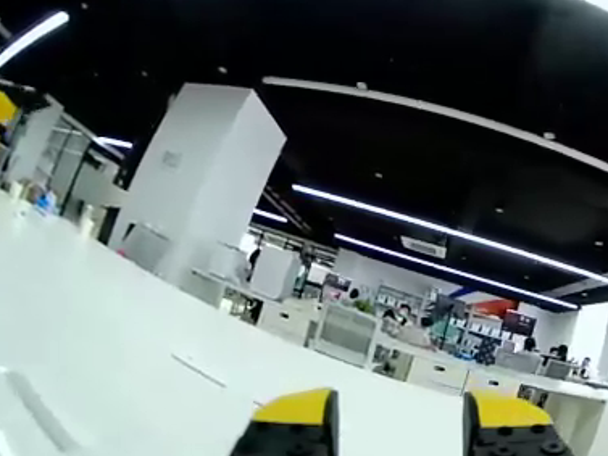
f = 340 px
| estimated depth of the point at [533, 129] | 7.5 feet |
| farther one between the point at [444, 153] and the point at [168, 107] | The point at [168, 107] |
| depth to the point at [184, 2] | 8.5 feet |
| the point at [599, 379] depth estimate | 10.2 feet |
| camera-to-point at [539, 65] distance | 5.8 feet |
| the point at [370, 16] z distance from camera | 7.1 feet |
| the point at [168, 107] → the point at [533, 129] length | 13.1 feet |
